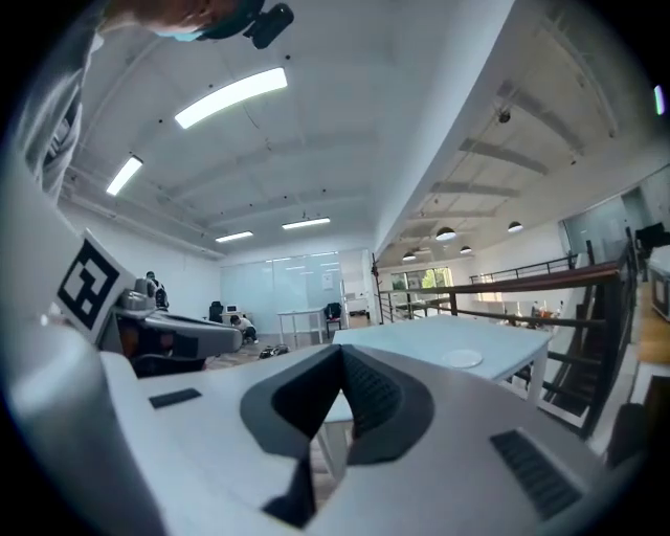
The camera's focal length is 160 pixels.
Input: Let me know the depth of the spot at pixel (338,295). (in m) Digits only.
Output: 4.65
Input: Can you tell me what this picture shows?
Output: A fisheye view past a gripper's dark jaws shows a bright, white-ceilinged workspace with a pale table holding a round white object, beside a railing and stairs.
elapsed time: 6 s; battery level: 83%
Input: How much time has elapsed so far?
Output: 6 seconds
Input: Farther one, the table at pixel (418,341) or the spot at pixel (462,359)?
Output: table
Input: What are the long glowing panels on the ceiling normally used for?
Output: Lighting the room
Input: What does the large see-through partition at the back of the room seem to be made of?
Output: Glass
Input: Judging from the image, how far is the table at pixel (418,341) from the spot at pixel (462,359), in m? Digits only.
Output: 0.32
